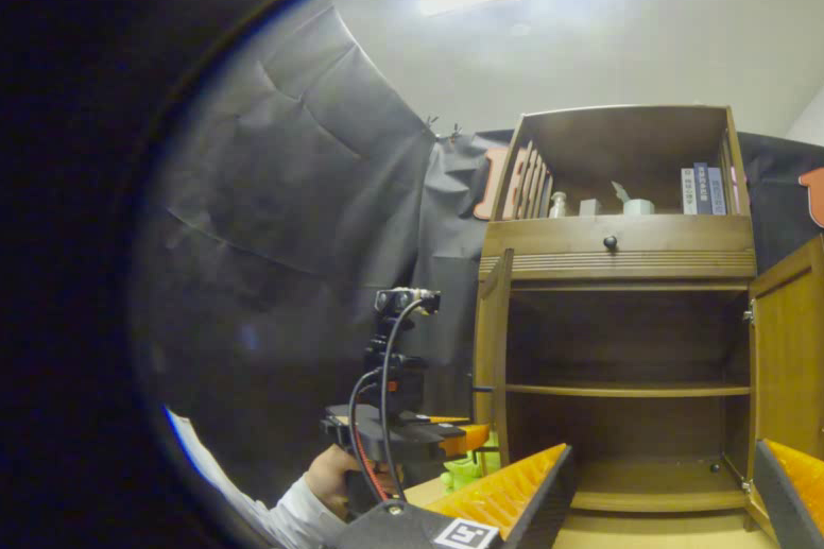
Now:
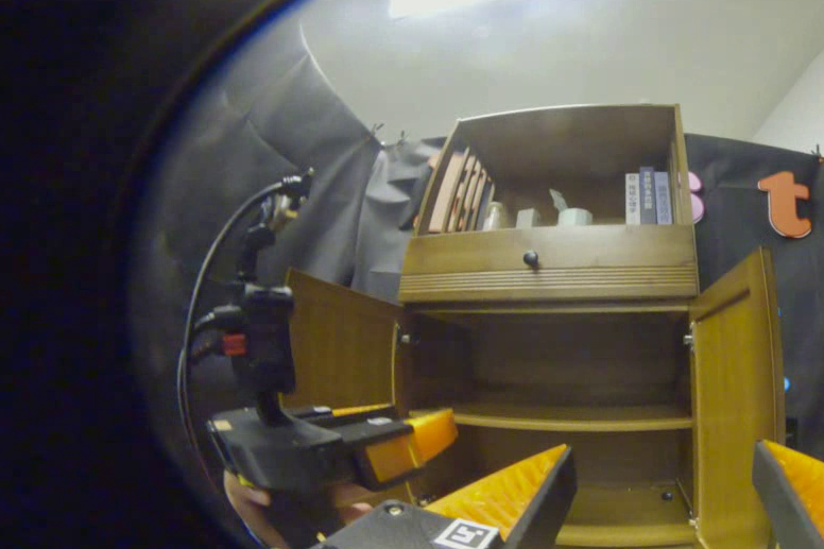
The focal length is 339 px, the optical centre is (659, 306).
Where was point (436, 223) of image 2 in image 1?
[506, 211]
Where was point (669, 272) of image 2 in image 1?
[732, 256]
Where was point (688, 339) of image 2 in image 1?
[748, 314]
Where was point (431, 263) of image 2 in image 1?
[512, 246]
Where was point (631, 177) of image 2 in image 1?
[686, 172]
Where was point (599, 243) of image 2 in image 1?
[666, 230]
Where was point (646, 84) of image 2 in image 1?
[686, 84]
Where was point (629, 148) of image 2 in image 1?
[683, 144]
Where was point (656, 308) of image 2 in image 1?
[720, 287]
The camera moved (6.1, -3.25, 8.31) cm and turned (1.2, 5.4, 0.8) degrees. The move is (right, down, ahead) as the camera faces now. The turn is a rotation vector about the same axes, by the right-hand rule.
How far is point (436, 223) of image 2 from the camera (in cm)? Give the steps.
Match in image 1: (506, 211)
Lens distortion: too large to triangulate
Depth ~ 70.7 cm
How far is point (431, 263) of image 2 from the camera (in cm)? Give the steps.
Match in image 1: (512, 246)
Lens distortion: too large to triangulate
Depth ~ 51.7 cm
